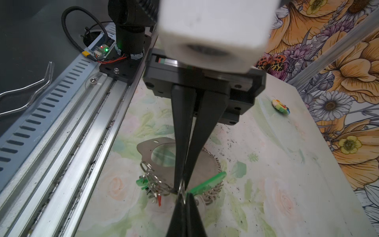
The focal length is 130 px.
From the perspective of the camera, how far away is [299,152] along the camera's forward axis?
1.367 ft

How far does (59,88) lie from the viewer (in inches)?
9.35

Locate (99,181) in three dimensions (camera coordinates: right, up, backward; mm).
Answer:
(-126, -76, -194)

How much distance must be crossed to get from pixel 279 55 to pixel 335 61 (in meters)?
0.230

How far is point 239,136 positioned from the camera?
34.9 cm

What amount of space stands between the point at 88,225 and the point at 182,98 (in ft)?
0.636

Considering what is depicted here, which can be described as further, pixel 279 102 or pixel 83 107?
pixel 279 102

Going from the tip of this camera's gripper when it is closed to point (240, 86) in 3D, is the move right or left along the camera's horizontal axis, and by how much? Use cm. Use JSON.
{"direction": "right", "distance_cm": 4.8}

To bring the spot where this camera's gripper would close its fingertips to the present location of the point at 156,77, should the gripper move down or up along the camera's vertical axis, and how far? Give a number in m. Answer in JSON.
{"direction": "up", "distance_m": 0.085}

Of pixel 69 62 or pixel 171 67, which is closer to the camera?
pixel 171 67

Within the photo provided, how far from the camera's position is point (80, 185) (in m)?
0.189

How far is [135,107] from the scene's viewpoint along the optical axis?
276 millimetres

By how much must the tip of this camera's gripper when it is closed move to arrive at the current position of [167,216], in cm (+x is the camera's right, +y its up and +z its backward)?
(-2.7, -7.9, -10.7)

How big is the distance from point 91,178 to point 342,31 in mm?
947

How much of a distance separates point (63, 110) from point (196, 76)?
0.805ft

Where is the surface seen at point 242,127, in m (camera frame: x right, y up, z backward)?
(0.158, -0.005, -0.371)

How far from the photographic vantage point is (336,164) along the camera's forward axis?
0.465 m

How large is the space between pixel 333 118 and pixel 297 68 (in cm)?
27.3

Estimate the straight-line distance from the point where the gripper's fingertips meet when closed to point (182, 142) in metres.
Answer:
0.039

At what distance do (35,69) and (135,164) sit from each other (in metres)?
0.242

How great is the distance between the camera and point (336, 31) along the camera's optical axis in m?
0.539

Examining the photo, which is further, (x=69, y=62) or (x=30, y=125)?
(x=69, y=62)

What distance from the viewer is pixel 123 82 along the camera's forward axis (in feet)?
0.980

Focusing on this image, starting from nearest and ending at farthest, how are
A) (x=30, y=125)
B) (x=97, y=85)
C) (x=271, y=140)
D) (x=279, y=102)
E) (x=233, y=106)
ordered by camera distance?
(x=233, y=106)
(x=30, y=125)
(x=97, y=85)
(x=271, y=140)
(x=279, y=102)

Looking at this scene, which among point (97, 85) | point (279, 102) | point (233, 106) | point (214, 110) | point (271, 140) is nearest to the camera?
point (214, 110)

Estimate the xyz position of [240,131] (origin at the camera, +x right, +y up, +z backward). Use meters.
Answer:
(0.148, -0.015, -0.360)

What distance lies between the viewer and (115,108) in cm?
26.2
